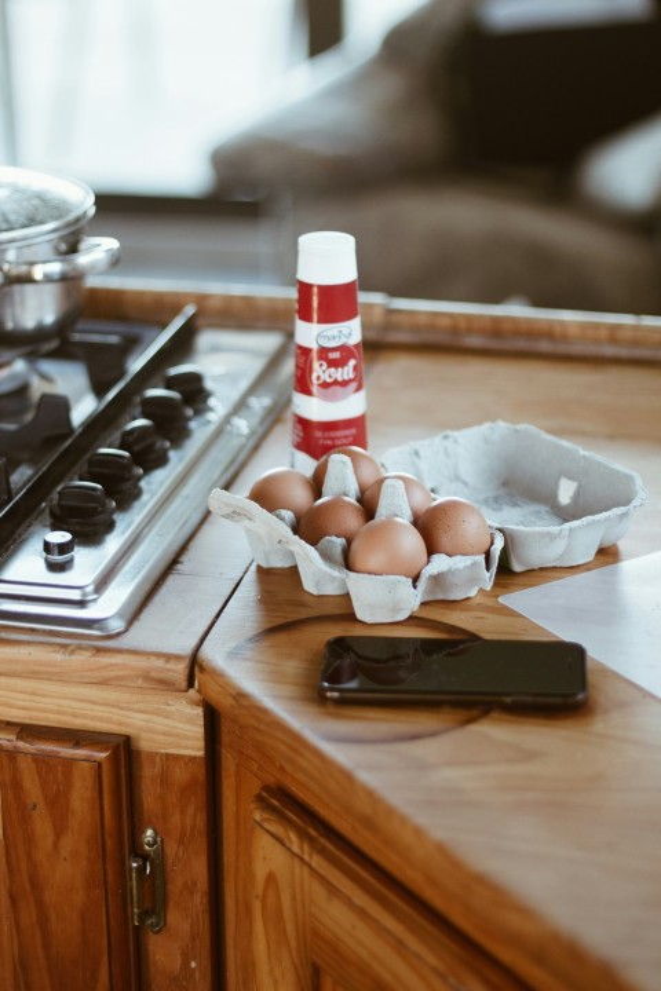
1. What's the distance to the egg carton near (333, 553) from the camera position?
1.053 m
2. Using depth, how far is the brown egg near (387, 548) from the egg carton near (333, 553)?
0.043 m
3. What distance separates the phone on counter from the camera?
0.977 m
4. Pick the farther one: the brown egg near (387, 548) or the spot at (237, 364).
The spot at (237, 364)
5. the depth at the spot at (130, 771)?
1.061 m
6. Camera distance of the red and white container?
1.172 m
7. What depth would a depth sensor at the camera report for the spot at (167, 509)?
1.162 m
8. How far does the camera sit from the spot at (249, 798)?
1.047 m
